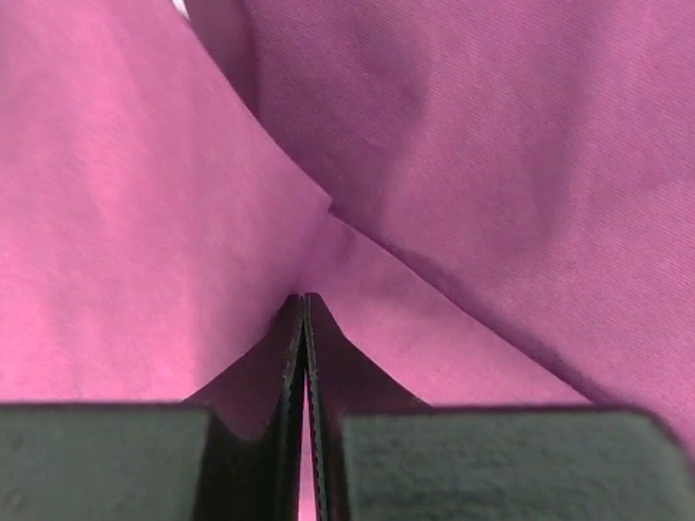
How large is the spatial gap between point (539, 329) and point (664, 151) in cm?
5.2

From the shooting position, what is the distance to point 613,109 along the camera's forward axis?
0.125 m

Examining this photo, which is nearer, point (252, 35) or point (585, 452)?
point (585, 452)

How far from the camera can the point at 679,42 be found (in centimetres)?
11.6

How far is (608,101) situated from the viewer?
0.409 feet

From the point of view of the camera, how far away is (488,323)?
0.504ft

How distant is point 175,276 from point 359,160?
61mm

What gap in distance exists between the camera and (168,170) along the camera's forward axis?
147mm

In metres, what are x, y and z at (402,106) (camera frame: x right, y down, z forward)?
(0.014, -0.039, 0.139)

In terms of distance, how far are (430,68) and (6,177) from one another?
0.446 ft

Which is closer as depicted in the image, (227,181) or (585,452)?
(585,452)

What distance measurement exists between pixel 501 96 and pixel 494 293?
0.051 m

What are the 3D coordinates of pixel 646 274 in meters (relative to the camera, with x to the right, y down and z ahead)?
(0.071, 0.003, 0.136)

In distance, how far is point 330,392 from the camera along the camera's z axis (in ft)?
0.280

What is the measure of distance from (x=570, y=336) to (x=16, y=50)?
174 millimetres

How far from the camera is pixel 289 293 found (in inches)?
5.83

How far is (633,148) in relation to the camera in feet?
0.416

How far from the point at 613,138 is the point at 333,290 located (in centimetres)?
7.9

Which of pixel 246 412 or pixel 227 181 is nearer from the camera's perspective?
pixel 246 412

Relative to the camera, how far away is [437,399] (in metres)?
0.163

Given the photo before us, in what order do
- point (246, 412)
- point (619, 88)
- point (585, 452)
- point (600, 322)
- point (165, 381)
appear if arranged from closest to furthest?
point (585, 452), point (246, 412), point (619, 88), point (600, 322), point (165, 381)

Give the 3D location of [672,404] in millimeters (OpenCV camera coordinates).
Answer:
(81, 36, 146)

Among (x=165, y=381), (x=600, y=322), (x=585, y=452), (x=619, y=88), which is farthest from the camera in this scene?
(x=165, y=381)
